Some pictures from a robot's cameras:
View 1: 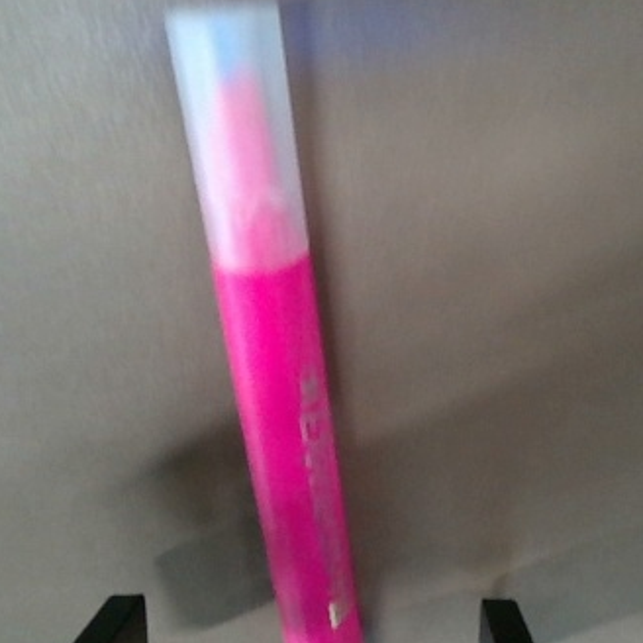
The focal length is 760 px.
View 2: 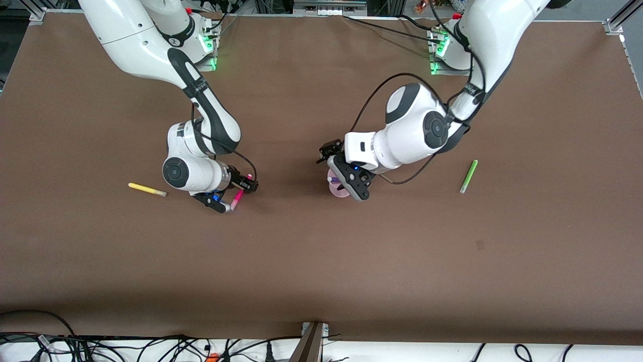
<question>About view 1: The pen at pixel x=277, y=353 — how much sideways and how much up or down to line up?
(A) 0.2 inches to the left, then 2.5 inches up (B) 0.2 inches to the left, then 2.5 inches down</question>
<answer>A</answer>
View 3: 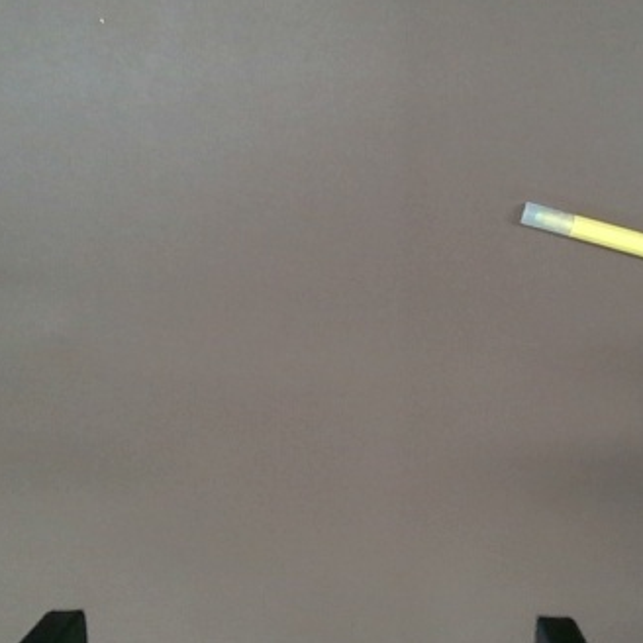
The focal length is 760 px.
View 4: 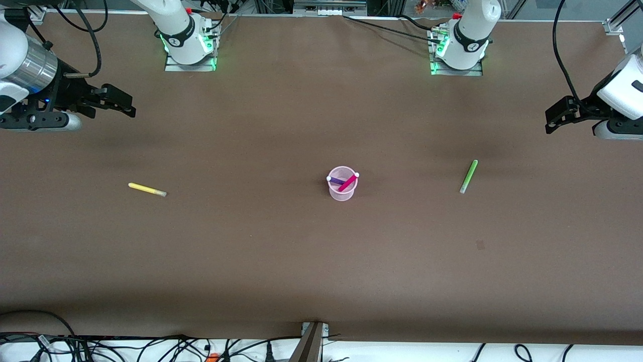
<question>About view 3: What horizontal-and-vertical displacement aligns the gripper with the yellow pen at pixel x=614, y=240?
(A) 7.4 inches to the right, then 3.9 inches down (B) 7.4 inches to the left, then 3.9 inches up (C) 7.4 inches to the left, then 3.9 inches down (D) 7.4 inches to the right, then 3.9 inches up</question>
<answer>D</answer>
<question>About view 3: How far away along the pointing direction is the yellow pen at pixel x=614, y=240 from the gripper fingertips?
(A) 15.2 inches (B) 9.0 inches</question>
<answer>A</answer>
